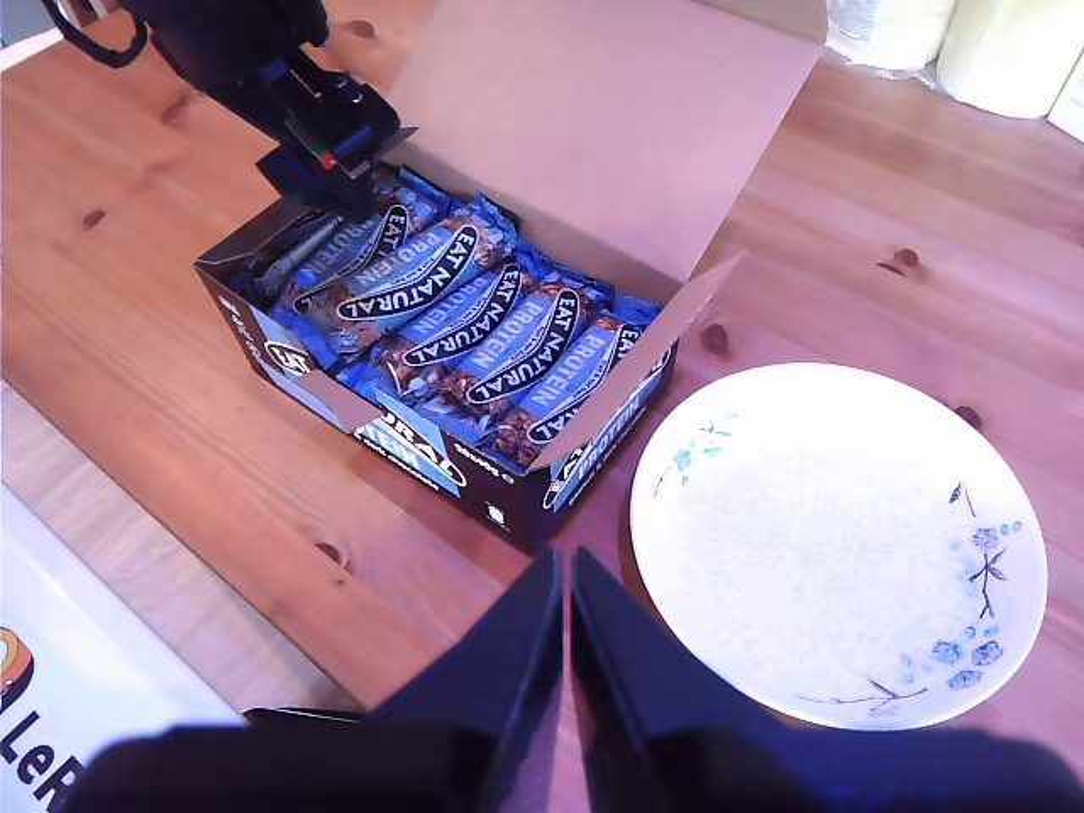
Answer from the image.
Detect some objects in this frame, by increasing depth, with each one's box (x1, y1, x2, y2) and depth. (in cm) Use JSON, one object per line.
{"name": "blue protein bar", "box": [491, 295, 661, 469], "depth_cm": 39.2}
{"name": "white floral plate", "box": [632, 364, 1047, 730], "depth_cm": 39.5}
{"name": "blue protein bar", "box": [420, 254, 613, 444], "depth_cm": 40.3}
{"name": "blue protein bar", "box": [340, 257, 537, 403], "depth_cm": 41.3}
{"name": "blue protein bar", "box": [305, 195, 517, 356], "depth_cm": 41.7}
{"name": "cardboard snack box", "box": [196, 0, 827, 547], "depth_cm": 42.2}
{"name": "paper towel roll", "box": [937, 0, 1084, 119], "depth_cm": 57.1}

